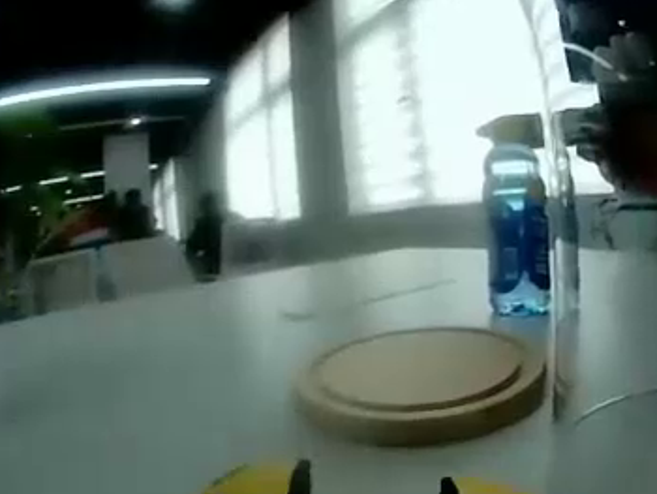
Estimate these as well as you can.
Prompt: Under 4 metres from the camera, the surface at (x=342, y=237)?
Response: Yes

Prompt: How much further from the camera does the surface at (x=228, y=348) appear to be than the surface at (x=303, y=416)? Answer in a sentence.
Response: Measured from the camera, the surface at (x=228, y=348) sits behind the surface at (x=303, y=416) by 0.19 metres.

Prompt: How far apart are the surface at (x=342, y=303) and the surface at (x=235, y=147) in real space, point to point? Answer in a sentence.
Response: In the real scene, the surface at (x=342, y=303) and the surface at (x=235, y=147) are separated by 3.63 metres, point to point.

